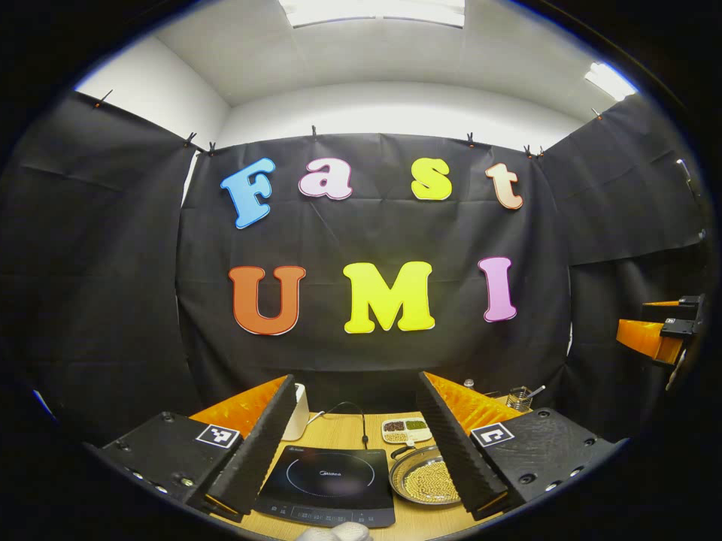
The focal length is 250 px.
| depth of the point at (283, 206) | 92.0 cm |
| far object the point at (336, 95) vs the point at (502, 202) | The point at (336, 95) |
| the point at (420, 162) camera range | 96.4 cm |
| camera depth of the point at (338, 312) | 86.0 cm |
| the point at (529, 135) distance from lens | 101.9 cm |
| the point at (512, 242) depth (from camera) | 88.8 cm |
